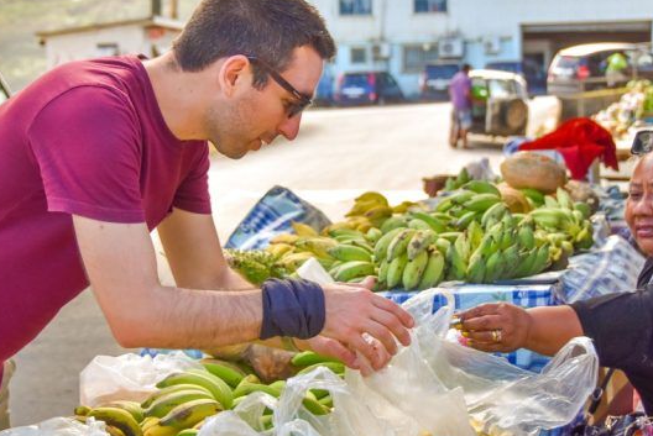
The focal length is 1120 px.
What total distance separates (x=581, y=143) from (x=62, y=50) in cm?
2452

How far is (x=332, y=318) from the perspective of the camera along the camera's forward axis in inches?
105

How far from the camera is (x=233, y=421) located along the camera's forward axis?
106 inches

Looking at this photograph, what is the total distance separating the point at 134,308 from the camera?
2436 millimetres

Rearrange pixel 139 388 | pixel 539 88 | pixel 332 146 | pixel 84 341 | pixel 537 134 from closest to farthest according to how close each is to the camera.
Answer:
pixel 139 388, pixel 84 341, pixel 537 134, pixel 332 146, pixel 539 88

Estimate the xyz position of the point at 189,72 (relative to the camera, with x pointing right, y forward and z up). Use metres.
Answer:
(-0.34, 2.76, 0.36)

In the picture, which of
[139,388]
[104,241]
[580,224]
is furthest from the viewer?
[580,224]

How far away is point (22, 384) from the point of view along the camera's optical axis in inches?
302

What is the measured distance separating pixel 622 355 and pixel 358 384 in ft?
2.85

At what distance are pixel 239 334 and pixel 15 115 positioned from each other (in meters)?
0.71

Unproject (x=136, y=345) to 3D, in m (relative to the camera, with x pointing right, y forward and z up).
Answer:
(-0.42, 2.51, -0.28)

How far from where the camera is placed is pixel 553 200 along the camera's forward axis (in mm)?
7171

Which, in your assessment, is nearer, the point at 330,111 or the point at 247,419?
the point at 247,419

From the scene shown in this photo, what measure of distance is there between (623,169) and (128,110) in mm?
13286

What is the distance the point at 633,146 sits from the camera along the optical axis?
4057mm

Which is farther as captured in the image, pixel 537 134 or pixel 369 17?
pixel 369 17

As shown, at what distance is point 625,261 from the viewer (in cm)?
613

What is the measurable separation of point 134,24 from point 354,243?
24.1 m

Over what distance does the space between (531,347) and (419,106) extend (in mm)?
39406

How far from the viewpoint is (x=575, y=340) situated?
11.0 feet

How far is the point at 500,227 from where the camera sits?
530cm

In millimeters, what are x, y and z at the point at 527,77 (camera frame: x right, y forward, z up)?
(9417, 52076, 6608)

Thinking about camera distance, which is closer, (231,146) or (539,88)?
(231,146)
